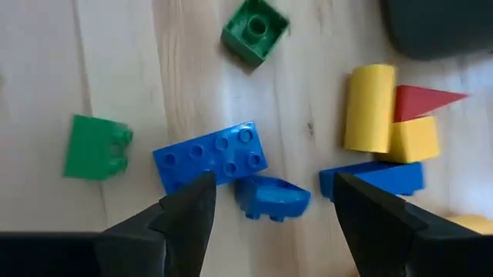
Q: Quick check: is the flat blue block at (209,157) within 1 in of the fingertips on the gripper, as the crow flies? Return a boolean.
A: false
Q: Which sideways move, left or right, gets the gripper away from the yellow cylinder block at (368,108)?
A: left
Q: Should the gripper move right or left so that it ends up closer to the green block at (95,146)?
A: left
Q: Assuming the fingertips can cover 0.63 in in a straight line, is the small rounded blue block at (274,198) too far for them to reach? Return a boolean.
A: true
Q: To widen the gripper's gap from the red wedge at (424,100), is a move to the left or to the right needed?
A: left
